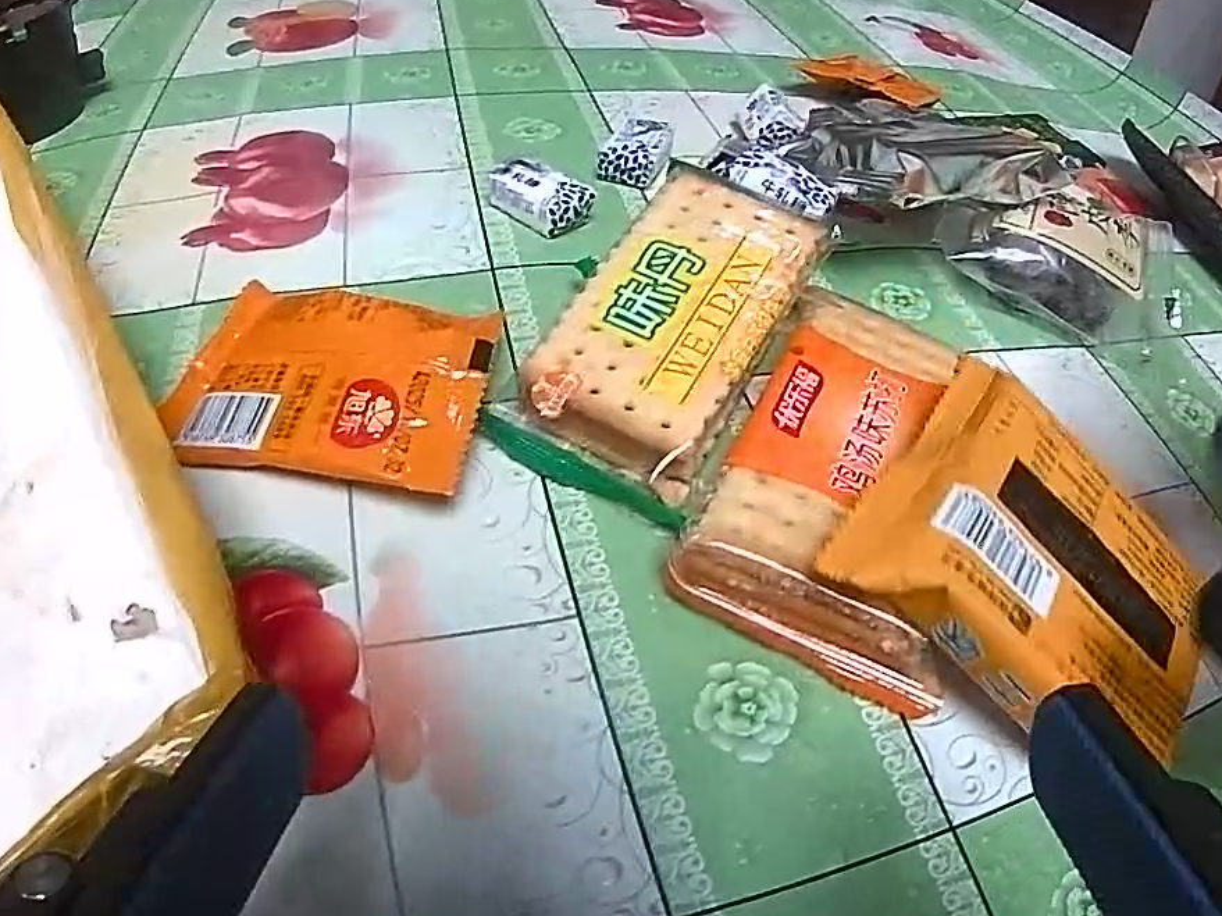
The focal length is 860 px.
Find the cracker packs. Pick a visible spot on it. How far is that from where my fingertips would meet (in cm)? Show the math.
Where the fingertips would meet: at (669, 661), depth ≈ 13.1 cm
Cracker packs: at (680, 325), depth ≈ 21.1 cm
Forward = object depth − fingertip depth = 21.1 − 13.1 = 8.0 cm
Right of the fingertips ≈ 0.2 cm
Down from the fingertips ≈ -6.3 cm
Straight-line distance = √(forward² + right² + down²) = √(8.0² + 0.2² + (-6.3)²) = 10.2 cm
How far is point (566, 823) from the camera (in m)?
0.147
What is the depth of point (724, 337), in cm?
21.0
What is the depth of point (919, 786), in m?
0.162
